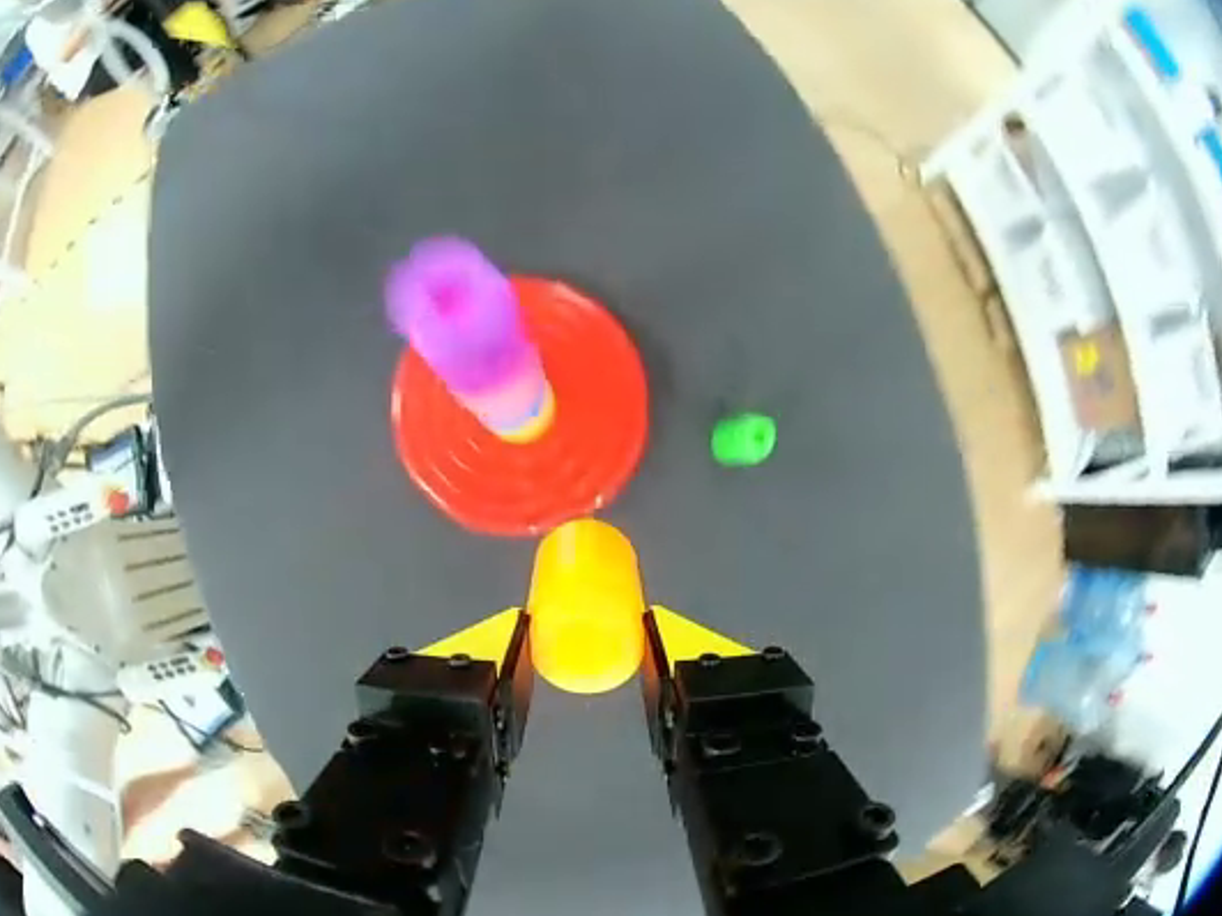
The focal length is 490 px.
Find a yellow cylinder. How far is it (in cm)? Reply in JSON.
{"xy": [587, 604], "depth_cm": 10.6}
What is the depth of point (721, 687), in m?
0.08
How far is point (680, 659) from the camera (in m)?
0.09
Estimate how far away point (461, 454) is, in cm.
30.5
